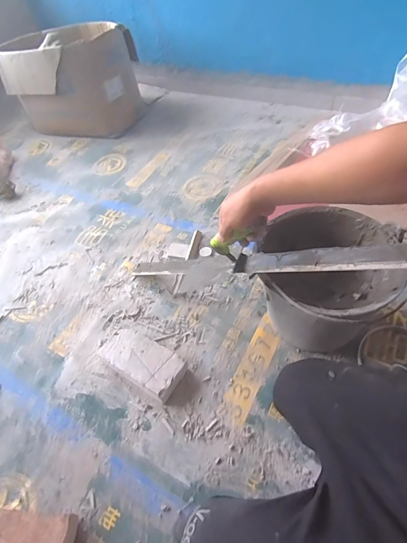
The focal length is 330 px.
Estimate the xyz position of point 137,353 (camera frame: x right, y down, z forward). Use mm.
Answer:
(-164, 202, 840)

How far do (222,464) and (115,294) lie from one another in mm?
542

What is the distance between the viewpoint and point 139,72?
6.107 ft

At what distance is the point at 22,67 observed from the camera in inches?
55.08

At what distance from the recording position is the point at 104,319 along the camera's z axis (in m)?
0.95

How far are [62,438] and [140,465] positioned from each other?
0.19 m

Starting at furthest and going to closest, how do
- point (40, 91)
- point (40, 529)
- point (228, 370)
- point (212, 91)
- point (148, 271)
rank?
point (212, 91) > point (40, 91) > point (148, 271) > point (228, 370) > point (40, 529)

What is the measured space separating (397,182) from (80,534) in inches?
31.50

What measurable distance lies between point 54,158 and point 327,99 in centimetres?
132.5

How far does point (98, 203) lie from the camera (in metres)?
1.30

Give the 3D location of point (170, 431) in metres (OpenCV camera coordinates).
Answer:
(-0.075, 0.354, 0.764)

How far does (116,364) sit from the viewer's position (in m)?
0.83

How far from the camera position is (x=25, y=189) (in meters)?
1.40

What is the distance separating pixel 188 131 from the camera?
157.6 cm

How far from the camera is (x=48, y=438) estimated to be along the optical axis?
2.544 feet

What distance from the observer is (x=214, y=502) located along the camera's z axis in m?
0.49

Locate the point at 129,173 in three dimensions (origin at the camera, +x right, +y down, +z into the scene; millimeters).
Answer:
(-325, -428, 1430)

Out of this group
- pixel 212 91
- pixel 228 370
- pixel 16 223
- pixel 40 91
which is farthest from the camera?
pixel 212 91

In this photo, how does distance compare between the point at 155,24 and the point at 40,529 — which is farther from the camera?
the point at 155,24

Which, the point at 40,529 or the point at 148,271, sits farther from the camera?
the point at 148,271

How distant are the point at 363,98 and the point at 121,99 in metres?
1.13

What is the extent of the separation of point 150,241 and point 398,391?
0.83 metres

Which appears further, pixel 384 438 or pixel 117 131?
pixel 117 131
